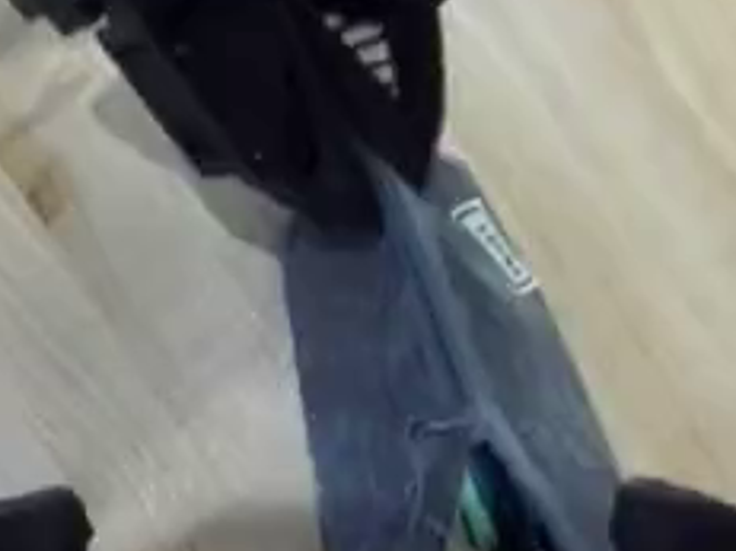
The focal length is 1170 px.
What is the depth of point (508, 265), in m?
0.390
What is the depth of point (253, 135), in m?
0.317
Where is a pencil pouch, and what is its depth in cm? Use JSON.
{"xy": [415, 469], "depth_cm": 35.8}
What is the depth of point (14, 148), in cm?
42.8
